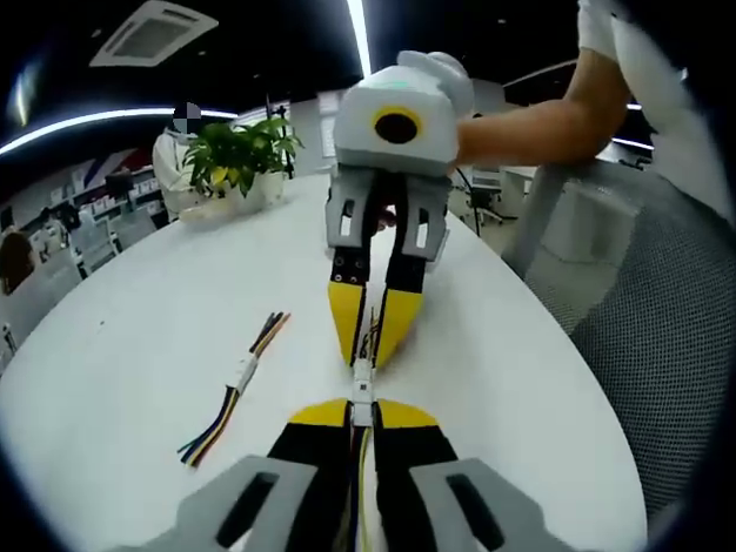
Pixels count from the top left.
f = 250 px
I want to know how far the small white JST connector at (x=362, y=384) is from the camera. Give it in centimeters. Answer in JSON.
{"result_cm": 12.7}
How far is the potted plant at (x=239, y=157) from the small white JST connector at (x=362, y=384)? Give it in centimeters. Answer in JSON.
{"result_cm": 68.8}
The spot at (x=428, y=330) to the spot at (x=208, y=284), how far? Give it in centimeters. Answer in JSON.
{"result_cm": 29.0}
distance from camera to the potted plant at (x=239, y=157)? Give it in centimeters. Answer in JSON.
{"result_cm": 56.9}
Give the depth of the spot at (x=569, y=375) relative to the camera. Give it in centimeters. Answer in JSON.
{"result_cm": 12.6}
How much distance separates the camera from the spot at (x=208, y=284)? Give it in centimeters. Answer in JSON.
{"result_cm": 29.4}
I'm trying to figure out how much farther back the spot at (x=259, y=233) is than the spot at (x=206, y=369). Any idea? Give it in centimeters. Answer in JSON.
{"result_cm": 32.6}
